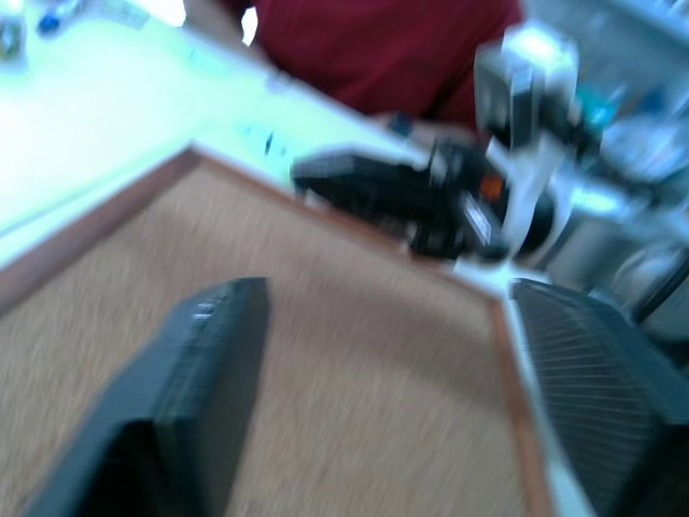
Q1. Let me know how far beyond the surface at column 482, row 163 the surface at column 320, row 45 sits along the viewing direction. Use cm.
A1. about 49.2 centimetres

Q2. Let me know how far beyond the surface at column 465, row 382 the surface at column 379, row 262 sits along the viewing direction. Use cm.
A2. about 6.5 centimetres

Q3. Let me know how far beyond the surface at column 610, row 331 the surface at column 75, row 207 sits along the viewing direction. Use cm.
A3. about 17.6 centimetres

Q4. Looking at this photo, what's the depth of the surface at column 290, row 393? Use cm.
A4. about 20.5 centimetres

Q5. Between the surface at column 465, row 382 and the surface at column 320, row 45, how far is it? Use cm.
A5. about 63.2 centimetres

